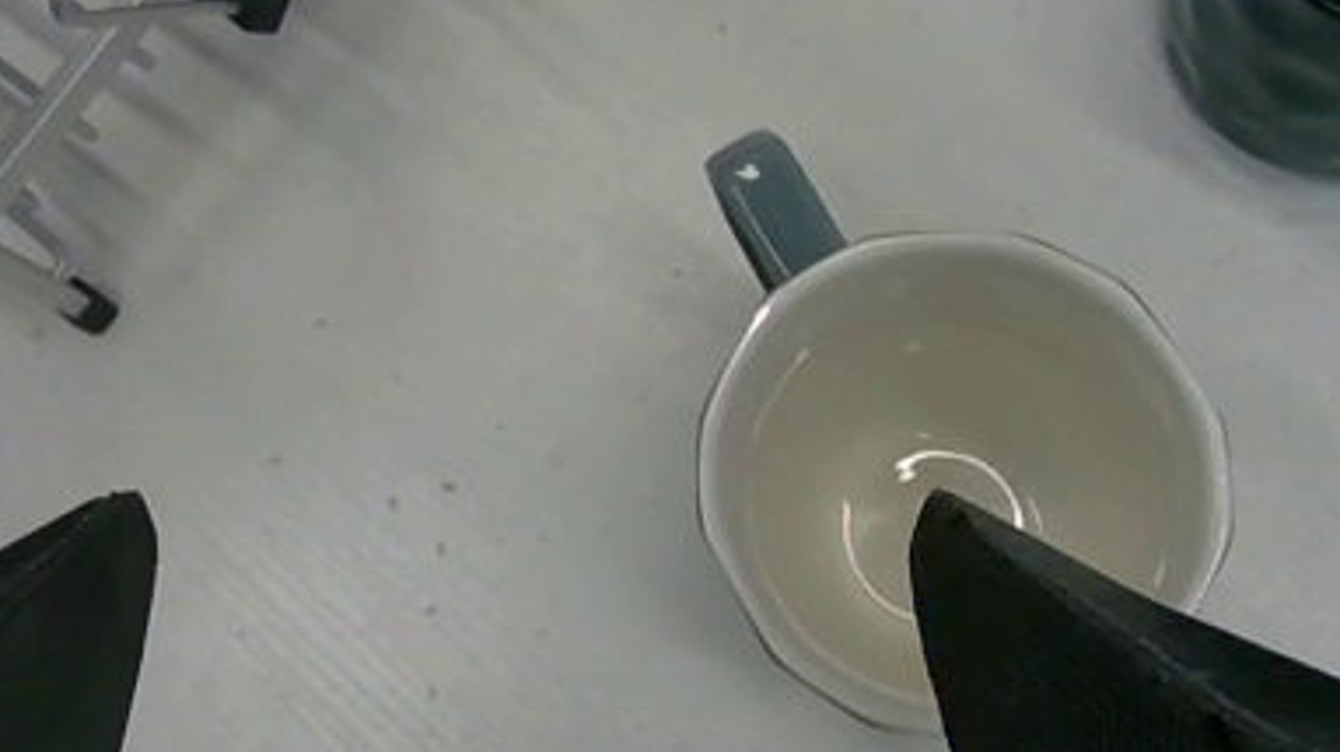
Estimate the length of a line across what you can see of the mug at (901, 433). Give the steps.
Real size: about 8.0 cm
Edges: (702, 427), (1223, 445)
Apparent size = sqrt((1223 - 702)^2 + (445 - 427)^2) = 521 px
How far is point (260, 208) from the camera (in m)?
0.39
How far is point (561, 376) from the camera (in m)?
0.36
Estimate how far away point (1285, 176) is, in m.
0.32
